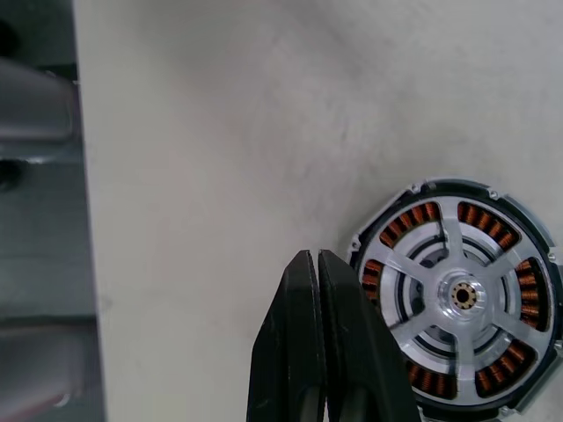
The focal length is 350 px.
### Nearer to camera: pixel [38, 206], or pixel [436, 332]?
pixel [436, 332]

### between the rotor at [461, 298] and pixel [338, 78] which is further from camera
pixel [338, 78]

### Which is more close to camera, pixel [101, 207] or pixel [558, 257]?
pixel [558, 257]

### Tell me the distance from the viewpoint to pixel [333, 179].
164 millimeters

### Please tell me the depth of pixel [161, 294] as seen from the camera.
150 millimeters

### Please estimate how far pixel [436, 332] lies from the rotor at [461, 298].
15 millimeters

